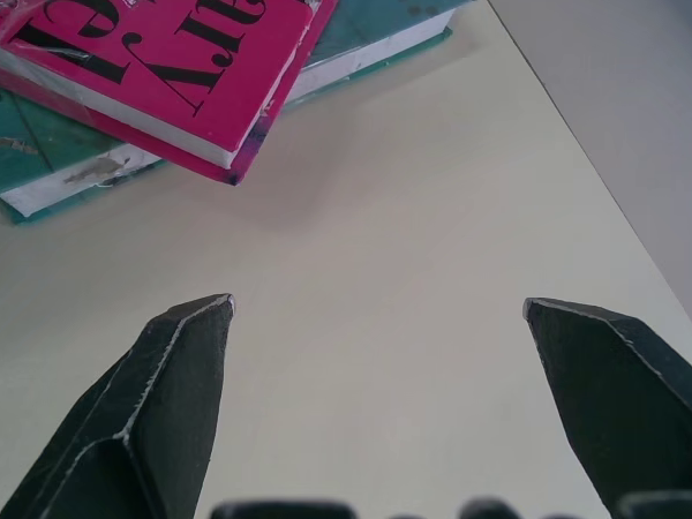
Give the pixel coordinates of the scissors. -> No scissors in view
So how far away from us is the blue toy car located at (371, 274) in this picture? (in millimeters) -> Blue toy car not found
Where in the image can you see a pink cover? -> (156, 53)
Tell me if the spot at (338, 190) is nearer to the camera than 94 mm. -> No
